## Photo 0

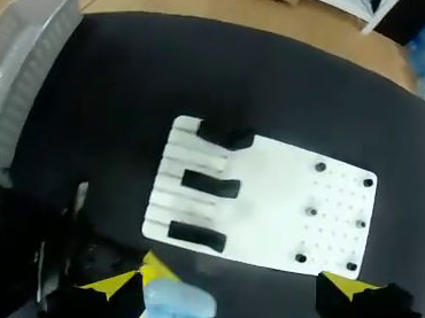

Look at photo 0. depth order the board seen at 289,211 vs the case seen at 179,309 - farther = board
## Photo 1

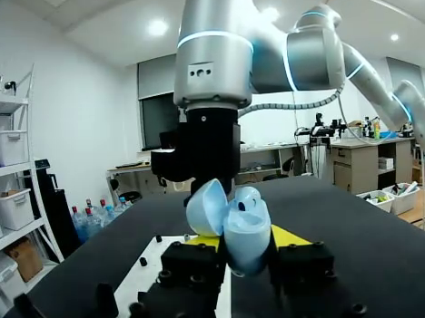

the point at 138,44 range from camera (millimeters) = 2326
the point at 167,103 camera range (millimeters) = 3170
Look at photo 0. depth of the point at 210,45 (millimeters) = 350
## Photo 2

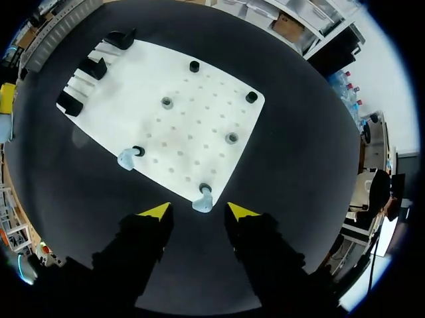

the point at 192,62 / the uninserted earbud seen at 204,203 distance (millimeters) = 156
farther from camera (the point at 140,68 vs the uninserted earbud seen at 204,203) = point at 140,68
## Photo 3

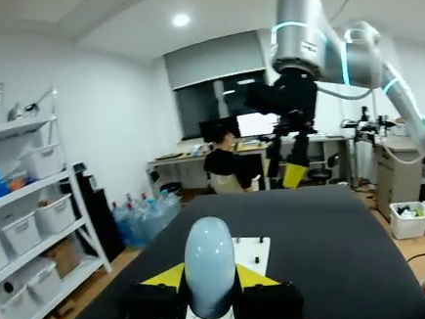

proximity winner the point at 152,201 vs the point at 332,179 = point at 152,201
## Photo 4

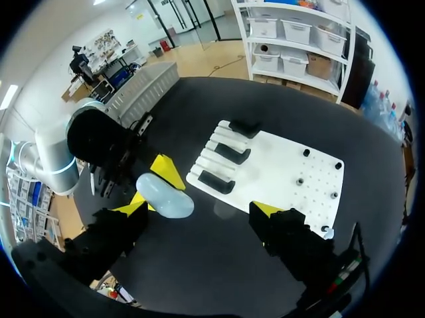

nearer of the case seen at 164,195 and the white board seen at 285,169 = case
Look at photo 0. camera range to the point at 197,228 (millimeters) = 263
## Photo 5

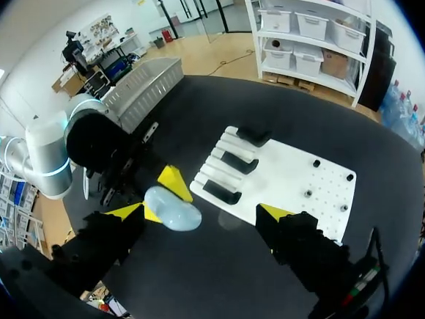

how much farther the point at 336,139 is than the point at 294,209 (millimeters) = 34
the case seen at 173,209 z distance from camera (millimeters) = 123
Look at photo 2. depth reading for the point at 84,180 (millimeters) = 136
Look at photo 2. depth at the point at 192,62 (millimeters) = 142
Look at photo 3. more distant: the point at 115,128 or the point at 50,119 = point at 115,128
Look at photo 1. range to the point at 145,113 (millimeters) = 3233
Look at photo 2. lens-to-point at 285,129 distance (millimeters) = 172
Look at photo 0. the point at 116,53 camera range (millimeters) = 349
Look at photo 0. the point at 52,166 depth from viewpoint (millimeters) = 306
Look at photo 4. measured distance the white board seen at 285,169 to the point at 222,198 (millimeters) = 122
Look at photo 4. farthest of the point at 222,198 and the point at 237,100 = point at 237,100
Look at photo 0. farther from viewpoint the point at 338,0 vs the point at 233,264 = point at 338,0
